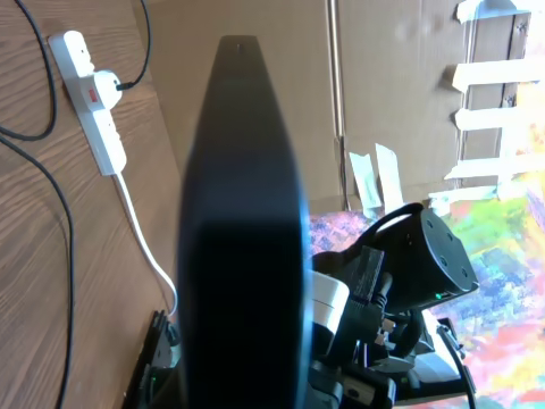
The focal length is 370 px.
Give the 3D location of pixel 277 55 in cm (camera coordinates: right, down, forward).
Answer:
(1.1, -34.7, 86.0)

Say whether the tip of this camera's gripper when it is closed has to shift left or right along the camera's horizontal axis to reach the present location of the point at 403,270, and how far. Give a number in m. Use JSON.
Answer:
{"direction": "right", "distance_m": 0.091}

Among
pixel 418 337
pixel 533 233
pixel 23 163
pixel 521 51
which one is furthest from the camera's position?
pixel 533 233

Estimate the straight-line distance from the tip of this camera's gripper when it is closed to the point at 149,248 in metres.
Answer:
0.656

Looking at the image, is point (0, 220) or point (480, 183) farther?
point (480, 183)

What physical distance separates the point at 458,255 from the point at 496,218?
0.992 m

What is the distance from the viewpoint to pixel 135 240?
2.117 ft

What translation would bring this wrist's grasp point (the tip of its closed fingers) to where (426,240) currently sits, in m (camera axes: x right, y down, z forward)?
(0.102, -0.012, 0.137)

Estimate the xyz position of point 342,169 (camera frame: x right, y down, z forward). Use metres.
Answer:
(0.185, -0.093, 1.006)

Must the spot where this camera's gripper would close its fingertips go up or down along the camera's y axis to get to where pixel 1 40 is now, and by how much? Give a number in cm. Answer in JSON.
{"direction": "up", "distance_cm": 21.2}

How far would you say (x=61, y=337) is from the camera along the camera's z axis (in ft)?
1.331

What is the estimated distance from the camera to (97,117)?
0.516 metres

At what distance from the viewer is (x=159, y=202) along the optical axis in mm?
802

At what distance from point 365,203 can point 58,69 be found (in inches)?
32.18

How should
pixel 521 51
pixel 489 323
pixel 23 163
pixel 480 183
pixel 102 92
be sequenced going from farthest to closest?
pixel 489 323 > pixel 480 183 > pixel 521 51 > pixel 102 92 > pixel 23 163

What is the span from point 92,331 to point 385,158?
2.635 ft

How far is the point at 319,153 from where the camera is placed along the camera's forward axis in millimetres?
982

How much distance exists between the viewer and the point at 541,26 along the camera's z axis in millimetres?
863

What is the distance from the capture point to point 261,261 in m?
0.050

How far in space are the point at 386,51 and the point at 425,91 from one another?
5.55 inches

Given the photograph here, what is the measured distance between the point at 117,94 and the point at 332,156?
604 mm

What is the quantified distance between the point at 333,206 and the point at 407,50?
428 mm

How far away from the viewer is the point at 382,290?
0.792 ft

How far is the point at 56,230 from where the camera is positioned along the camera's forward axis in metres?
0.424

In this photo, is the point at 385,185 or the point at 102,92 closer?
the point at 102,92

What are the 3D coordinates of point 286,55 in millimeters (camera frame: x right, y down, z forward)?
(32, -347, 861)

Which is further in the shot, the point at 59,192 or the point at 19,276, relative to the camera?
the point at 59,192
